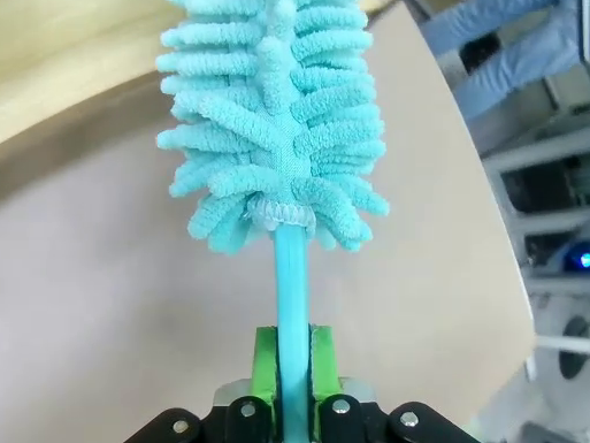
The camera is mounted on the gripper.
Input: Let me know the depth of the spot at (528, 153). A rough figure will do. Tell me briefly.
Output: The camera is 1301 millimetres from the spot at (528, 153).
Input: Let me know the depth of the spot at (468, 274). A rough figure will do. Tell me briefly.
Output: The camera is 468 millimetres from the spot at (468, 274).
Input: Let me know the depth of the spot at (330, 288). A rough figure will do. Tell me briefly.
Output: The camera is 393 millimetres from the spot at (330, 288).
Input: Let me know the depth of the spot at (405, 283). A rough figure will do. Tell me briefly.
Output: The camera is 429 millimetres from the spot at (405, 283).
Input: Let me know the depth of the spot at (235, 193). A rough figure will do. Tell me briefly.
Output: The camera is 120 millimetres from the spot at (235, 193).
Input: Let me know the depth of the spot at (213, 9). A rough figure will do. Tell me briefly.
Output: The camera is 125 millimetres from the spot at (213, 9).
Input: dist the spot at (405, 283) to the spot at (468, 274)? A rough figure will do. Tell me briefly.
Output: 99 millimetres or so.
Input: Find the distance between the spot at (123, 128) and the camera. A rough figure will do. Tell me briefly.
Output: Roughly 333 millimetres from the viewpoint.
